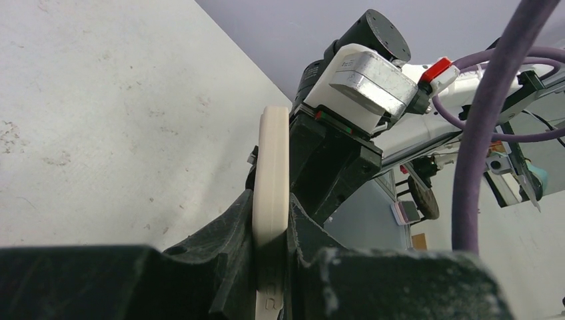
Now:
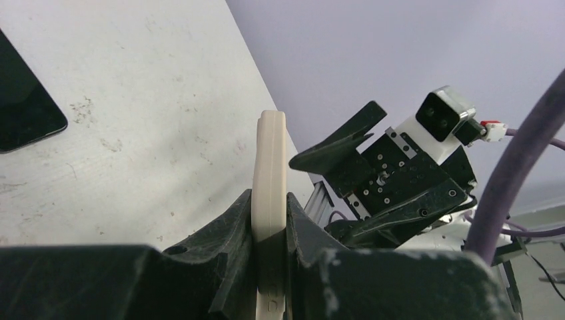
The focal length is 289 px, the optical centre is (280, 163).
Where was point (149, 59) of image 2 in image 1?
[60, 47]
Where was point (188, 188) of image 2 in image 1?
[159, 168]
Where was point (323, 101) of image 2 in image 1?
[280, 16]
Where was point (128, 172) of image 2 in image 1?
[88, 179]
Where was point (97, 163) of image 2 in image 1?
[50, 183]
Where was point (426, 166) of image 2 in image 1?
moved
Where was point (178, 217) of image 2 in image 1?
[159, 200]
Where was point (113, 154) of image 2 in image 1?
[64, 167]
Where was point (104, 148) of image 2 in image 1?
[52, 165]
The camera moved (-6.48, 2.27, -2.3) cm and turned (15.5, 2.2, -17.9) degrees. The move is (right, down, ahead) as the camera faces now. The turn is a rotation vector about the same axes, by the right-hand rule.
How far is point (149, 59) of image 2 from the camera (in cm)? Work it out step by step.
Same point in image 1: (60, 47)
Lens distortion: small
With the camera's turn undone = (60, 47) rotated by (-15.5, -2.2, 17.9) degrees = (96, 70)
Parallax in x = 96 − 149 = -53 px
Pixels from centre = 96 − 280 = -184 px
Depth = (focal length × move right − pixels from centre × move ahead) / parallax = (289 × (-6.48) − (-184) × (-2.3)) / (-53) = (-1872.72 − 423.2) / (-53) = -2295.92 / (-53) = 43.3 cm
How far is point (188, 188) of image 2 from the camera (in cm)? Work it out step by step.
Same point in image 1: (159, 168)
Lens distortion: small
With the camera's turn undone = (159, 168) rotated by (-15.5, -2.2, 17.9) degrees = (135, 206)
Parallax in x = 135 − 188 = -53 px
Pixels from centre = 135 − 280 = -145 px
Depth = (focal length × move right − pixels from centre × move ahead) / parallax = (289 × (-6.48) − (-145) × (-2.3)) / (-53) = (-1872.72 − 333.5) / (-53) = -2206.22 / (-53) = 41.6 cm
